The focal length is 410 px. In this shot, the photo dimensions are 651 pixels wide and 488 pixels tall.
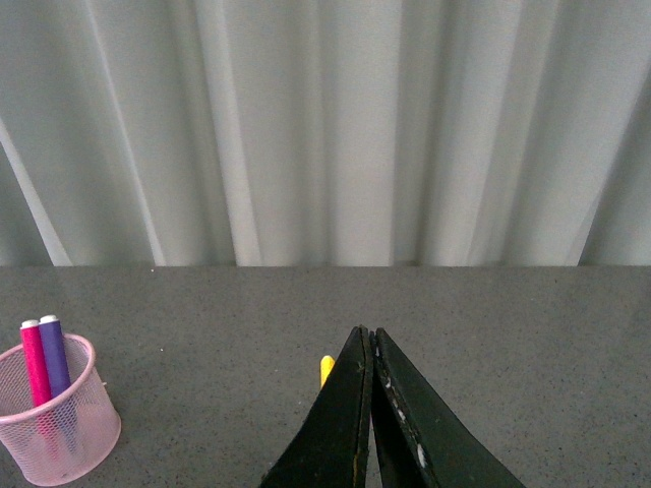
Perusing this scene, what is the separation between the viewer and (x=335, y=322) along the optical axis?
51.9 centimetres

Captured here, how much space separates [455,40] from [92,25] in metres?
0.42

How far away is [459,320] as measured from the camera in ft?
1.70

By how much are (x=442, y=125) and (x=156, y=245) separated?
1.503 feet

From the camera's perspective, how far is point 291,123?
21.30 inches

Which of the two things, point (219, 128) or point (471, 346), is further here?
point (219, 128)

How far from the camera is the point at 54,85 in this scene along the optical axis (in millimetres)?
520

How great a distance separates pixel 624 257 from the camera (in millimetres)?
638

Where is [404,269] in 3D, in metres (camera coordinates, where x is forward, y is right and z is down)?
(0.627, 0.121, 0.032)

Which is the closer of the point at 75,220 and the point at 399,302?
the point at 399,302

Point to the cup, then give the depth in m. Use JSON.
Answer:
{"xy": [60, 417], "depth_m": 0.306}

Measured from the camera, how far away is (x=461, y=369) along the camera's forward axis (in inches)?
17.50

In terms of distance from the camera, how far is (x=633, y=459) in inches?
13.92

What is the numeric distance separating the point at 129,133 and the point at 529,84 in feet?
1.68

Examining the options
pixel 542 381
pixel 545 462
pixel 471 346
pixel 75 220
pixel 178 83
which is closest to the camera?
pixel 545 462

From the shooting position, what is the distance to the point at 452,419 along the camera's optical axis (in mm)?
68

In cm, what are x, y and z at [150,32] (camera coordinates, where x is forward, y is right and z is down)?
(48.0, -21.1, -26.0)
